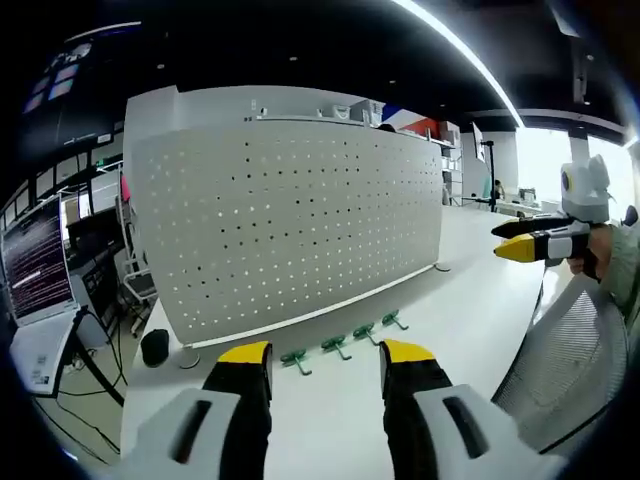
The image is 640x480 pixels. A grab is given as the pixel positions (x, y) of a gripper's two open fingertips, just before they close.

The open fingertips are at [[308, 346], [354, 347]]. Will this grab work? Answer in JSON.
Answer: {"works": true}

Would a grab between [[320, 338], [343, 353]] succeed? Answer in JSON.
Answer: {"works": false, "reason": "slips"}

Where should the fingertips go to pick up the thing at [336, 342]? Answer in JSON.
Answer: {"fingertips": [[319, 351], [348, 339]]}

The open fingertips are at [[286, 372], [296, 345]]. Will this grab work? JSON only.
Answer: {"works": true}

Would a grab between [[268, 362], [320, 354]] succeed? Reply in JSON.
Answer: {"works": true}

